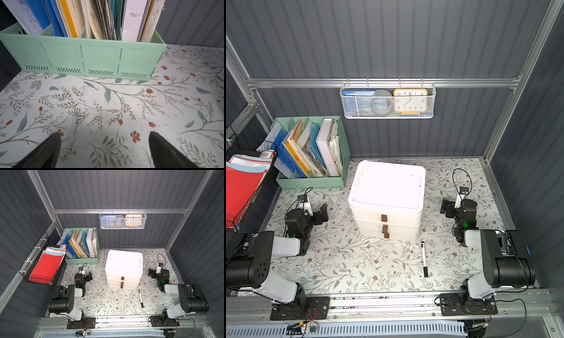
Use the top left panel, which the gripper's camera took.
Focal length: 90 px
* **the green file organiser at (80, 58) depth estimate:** 203 millimetres
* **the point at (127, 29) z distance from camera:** 224 millimetres
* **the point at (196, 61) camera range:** 330 millimetres
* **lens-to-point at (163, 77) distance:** 265 millimetres
